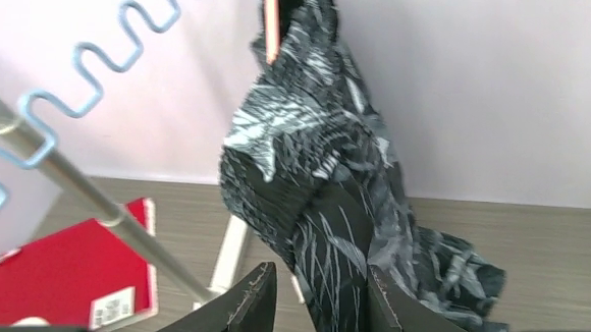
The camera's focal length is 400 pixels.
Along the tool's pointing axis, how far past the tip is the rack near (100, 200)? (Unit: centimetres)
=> About 16 centimetres, forward only.
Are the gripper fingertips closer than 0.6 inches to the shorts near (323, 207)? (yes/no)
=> No.
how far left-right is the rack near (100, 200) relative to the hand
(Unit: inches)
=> Something like 8 inches left.
